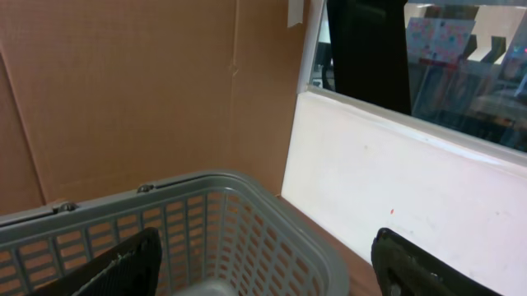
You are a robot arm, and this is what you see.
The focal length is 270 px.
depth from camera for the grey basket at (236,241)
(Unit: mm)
about 489 millimetres
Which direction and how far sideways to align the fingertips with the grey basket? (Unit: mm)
52 millimetres to the left
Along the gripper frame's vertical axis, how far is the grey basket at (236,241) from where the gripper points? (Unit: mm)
296 millimetres down
